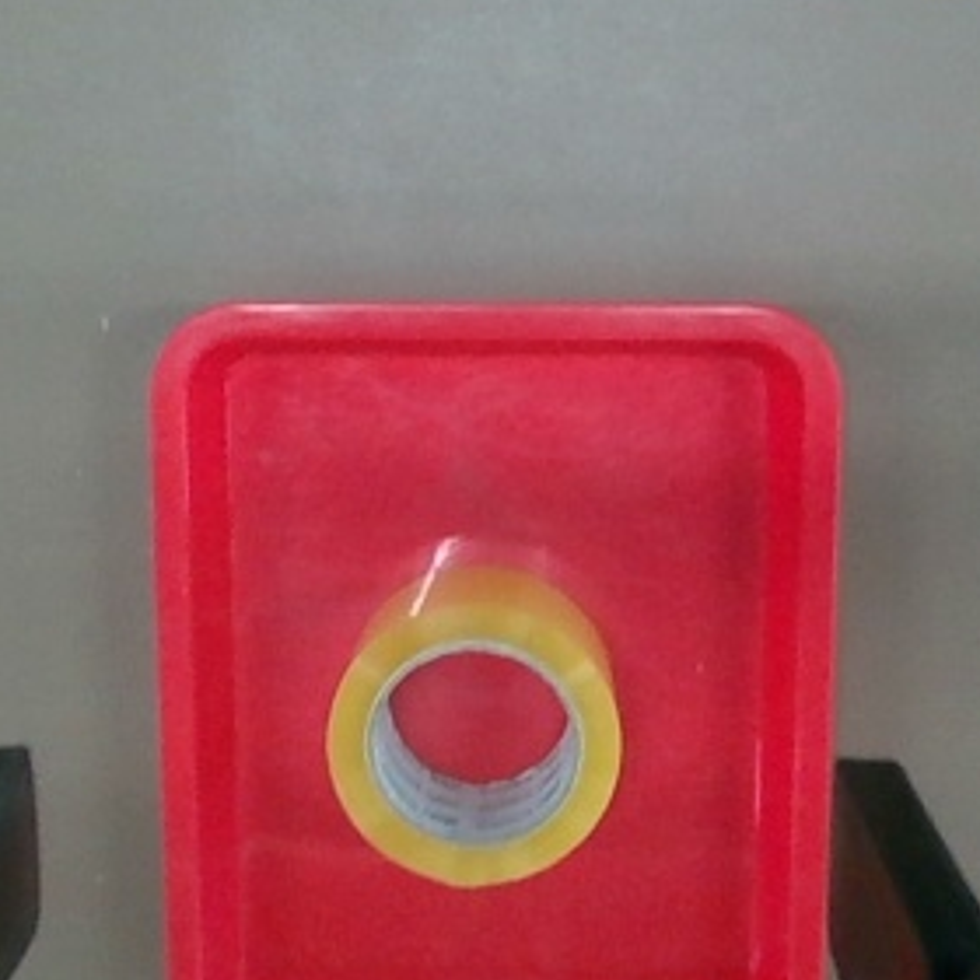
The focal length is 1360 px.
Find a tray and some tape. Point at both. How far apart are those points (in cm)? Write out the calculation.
Tray: at (246, 505), depth ≈ 55.3 cm
Tape: at (365, 764), depth ≈ 51.3 cm
Gap across the image ≈ 10.7 cm
Depth gap = 55.3 - 51.3 = 4.0 cm
Total distance = √(gap across the image² + depth gap²) = √(10.7² + 4.0²) = 11.4 cm
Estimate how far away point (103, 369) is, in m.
0.549
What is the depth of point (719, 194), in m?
0.540
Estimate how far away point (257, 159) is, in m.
0.540
